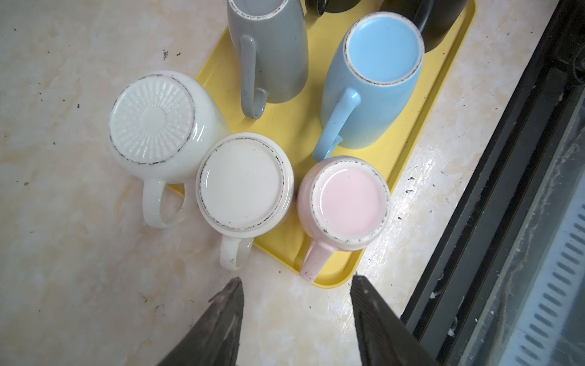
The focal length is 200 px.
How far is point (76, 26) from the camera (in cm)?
29.3
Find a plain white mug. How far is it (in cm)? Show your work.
Location: (243, 180)
Edge pixels: (226, 137), (263, 234)
Apparent size = √((263 − 226)² + (234 − 137)²) = 104 px
Actual size ≈ 8.1 cm
Distance from the camera = focal length × actual size ÷ apparent size = 200 × 8.1 ÷ 104 = 15.6 cm
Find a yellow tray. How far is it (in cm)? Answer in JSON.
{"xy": [285, 126], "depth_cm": 25.4}
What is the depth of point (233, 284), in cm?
8.9
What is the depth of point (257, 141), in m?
0.169
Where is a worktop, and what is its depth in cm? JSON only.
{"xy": [79, 269], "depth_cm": 24.5}
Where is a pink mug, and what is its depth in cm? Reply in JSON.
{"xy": [347, 202], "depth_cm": 13.4}
